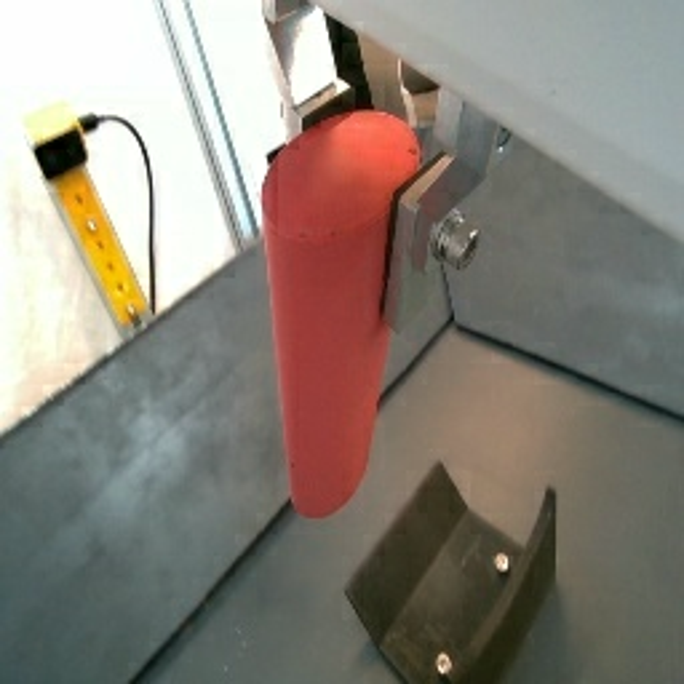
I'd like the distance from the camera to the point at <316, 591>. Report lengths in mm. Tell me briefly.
Close to 370mm.
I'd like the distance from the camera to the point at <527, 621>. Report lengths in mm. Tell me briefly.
Close to 295mm.
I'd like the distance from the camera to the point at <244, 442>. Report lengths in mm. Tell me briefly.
Close to 439mm.
